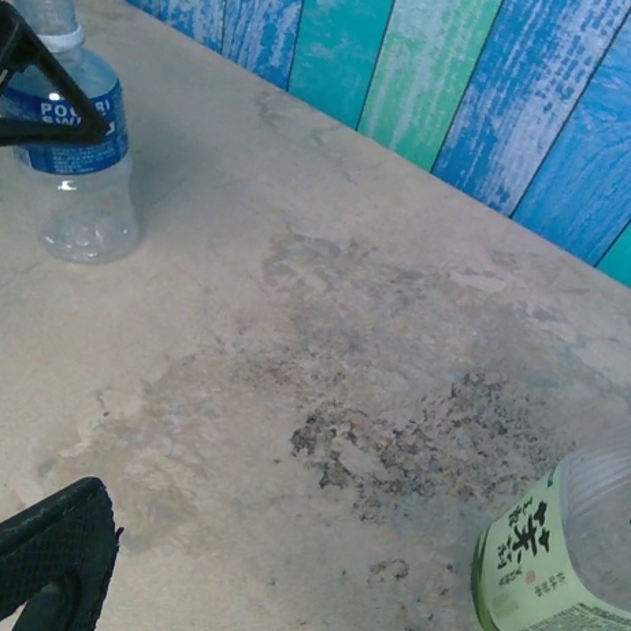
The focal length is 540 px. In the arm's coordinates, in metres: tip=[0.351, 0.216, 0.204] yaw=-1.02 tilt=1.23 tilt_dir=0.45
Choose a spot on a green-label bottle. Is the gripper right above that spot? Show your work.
Green-label bottle: at (571, 537)
Going straight down, the gripper lands: below the picture
Gap right in the picture ≈ 0.092 m
Gap up in the picture ≈ 0.029 m
Picture right, in the arm's axes = (cos(yaw), sin(yaw)) = (cos(-1.02), sin(-1.02)) = (0.523, -0.852)
Picture up, in the arm's axes = (-sin(yaw), cos(yaw)) = (0.852, 0.523)
Move = gap right · picture right + gap up · picture up = 0.092 · (0.523, -0.852) + 0.029 · (0.852, 0.523) = (0.073, -0.063) m
New position = tip + move = (0.351, 0.216) + (0.073, -0.063) = (0.424, 0.153) m
Distance to move = √(0.073² + (-0.063)²) = 0.096 m
Lined up (within 0.02 m)? 0.096 ≥ 0.02, so no
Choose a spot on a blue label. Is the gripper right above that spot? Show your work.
Blue label: at (71, 152)
Going straight down, the gripper lands: below the picture
Gap right in the picture ≈ -0.147 m
Gap up in the picture ≈ 0.230 m
Picture right, in the arm's axes = (cos(yaw), sin(yaw)) = (cos(-1.02), sin(-1.02)) = (0.523, -0.852)
Picture up, in the arm's axes = (-sin(yaw), cos(yaw)) = (0.852, 0.523)
Move = gap right · picture right + gap up · picture up = -0.147 · (0.523, -0.852) + 0.230 · (0.852, 0.523) = (0.119, 0.246) m
New position = tip + move = (0.351, 0.216) + (0.119, 0.246) = (0.470, 0.462) m
Distance to move = √(0.119² + 0.246²) = 0.273 m
Lined up (within 0.02 m)? 0.273 ≥ 0.02, so no
